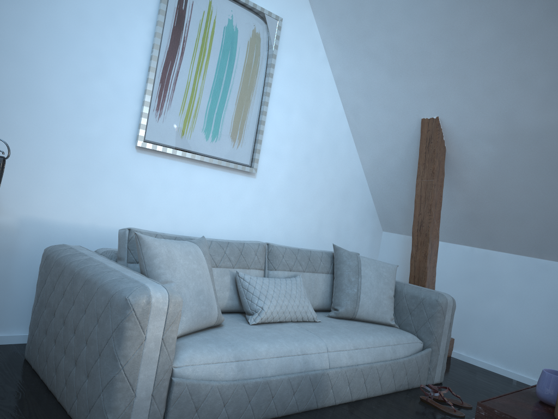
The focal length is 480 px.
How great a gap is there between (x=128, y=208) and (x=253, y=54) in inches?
56.2

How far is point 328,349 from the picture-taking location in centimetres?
258

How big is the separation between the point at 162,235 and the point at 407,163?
7.72 feet

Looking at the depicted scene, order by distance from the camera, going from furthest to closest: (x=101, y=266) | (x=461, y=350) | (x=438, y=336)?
(x=461, y=350) → (x=438, y=336) → (x=101, y=266)

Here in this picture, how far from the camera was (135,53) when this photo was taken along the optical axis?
2.97 meters

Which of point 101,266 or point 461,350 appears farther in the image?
point 461,350

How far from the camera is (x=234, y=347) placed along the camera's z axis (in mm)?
2211

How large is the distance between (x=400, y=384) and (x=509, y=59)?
213 cm

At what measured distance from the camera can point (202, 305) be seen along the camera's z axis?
7.50ft

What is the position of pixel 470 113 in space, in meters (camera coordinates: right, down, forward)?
(1.36, -0.68, 3.42)

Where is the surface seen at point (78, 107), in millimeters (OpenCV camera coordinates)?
(-1154, -585, 2784)

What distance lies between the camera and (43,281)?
2.40 meters

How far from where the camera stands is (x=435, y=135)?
3.64 meters

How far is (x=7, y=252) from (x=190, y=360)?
132 centimetres

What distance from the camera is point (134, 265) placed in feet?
7.96

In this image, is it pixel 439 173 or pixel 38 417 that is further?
pixel 439 173

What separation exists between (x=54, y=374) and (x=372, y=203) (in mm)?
3251

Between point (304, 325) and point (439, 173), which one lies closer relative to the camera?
point (304, 325)

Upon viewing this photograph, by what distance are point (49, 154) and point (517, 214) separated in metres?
3.23

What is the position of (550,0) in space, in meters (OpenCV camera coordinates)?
(1.51, -1.17, 2.70)

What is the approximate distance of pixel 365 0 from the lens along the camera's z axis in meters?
3.49

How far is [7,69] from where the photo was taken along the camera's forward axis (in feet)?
8.30

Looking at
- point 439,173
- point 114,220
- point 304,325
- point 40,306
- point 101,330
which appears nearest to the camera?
point 101,330
